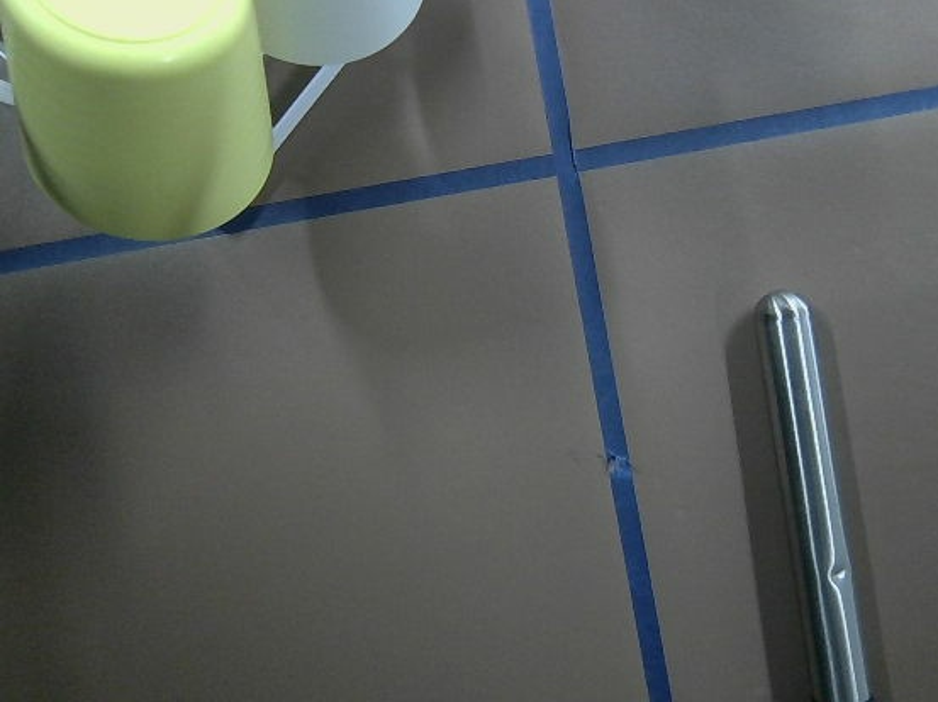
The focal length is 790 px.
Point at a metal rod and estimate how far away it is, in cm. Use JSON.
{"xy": [789, 353], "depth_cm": 32.8}
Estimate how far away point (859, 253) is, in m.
0.344
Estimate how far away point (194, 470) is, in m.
0.341
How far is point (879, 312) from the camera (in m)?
0.344
